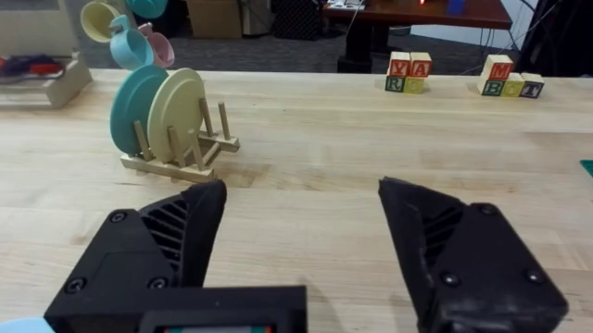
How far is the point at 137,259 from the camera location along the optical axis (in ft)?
0.39

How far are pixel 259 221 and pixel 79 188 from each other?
0.757 ft

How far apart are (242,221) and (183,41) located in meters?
3.10

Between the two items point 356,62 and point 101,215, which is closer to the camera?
point 101,215

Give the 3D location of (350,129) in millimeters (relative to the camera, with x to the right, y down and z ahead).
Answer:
(74, -47, 498)

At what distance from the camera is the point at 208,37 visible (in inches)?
123.86

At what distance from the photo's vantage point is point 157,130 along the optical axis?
14.41 inches

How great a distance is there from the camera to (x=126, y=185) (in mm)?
413

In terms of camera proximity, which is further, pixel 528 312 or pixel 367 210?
pixel 367 210

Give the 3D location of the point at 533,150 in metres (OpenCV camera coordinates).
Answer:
(0.315, -0.016, 0.458)

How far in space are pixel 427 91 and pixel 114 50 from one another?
1.628 feet

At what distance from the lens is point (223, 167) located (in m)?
0.44

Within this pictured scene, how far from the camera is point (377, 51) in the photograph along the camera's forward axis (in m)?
2.74

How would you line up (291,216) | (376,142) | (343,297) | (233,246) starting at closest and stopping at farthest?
1. (343,297)
2. (233,246)
3. (291,216)
4. (376,142)

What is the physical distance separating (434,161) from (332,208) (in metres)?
0.16

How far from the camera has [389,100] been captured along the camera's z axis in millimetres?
564

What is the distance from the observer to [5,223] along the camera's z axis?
37.0 cm

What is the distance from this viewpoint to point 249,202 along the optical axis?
0.39 m

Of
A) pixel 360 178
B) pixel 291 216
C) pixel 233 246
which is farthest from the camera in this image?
pixel 360 178

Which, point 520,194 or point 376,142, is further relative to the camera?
point 376,142

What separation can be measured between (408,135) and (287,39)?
2815 mm

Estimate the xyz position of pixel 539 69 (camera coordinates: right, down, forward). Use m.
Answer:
(1.315, -0.507, 1.861)

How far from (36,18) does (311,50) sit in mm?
2463
